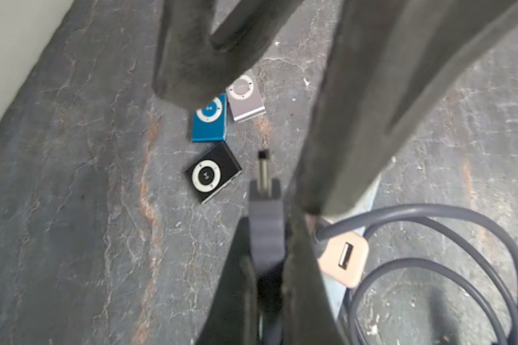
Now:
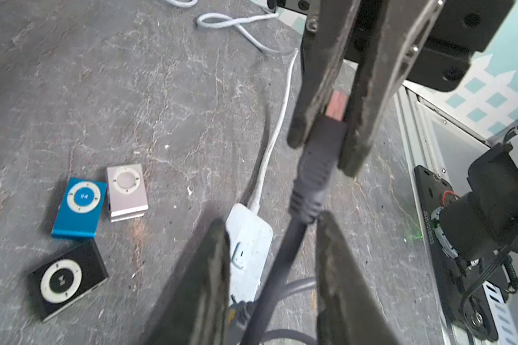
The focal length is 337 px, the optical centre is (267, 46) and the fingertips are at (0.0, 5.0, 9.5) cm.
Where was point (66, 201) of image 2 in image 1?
[196, 114]
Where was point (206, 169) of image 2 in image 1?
[321, 56]
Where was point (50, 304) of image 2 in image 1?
[202, 192]
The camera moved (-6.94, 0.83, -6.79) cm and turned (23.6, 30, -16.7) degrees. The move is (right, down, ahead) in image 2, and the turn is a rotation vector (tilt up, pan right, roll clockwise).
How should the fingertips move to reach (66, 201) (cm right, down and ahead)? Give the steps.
In image 1: (196, 114)
Lens distortion: small
With the camera's turn undone = (196, 114) rotated by (-23.6, -30, 16.7) degrees = (-145, 269)
Shift in x = -145 - 66 = -211 px
Pixels from centre = -145 - 267 = -412 px
Depth = (focal length × move right - pixels from centre × move ahead) / shift = (337 × (-6.94) - (-412) × (-6.79)) / (-211) = (-2338.78 - 2797.48) / (-211) = -5136.26 / (-211) = 24.3 cm
Right of the camera ≈ -14.5 cm
Down from the camera ≈ 10.5 cm
Offset = (right, down, depth) - fingertips = (-14.5, 10.5, 24.3) - (0.0, 5.0, 9.5) = (-14.5, 5.5, 14.8) cm
Between the fingers? no
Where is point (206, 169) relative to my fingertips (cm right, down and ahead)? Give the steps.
In image 1: (321, 56)
Lens distortion: small
With the camera's turn undone = (321, 56) rotated by (-23.6, -30, 16.7) degrees = (104, 202)
Shift in x = 104 - 206 = -102 px
Pixels from centre = 104 - 267 = -163 px
Depth = (focal length × move right - pixels from centre × move ahead) / shift = (337 × (-6.94) - (-163) × (-6.79)) / (-102) = (-2338.78 - 1106.77) / (-102) = -3445.55 / (-102) = 33.8 cm
Right of the camera ≈ -6.2 cm
Down from the camera ≈ 11.6 cm
Offset = (right, down, depth) - fingertips = (-6.2, 11.6, 33.8) - (0.0, 5.0, 9.5) = (-6.2, 6.6, 24.3) cm
Between the fingers? no
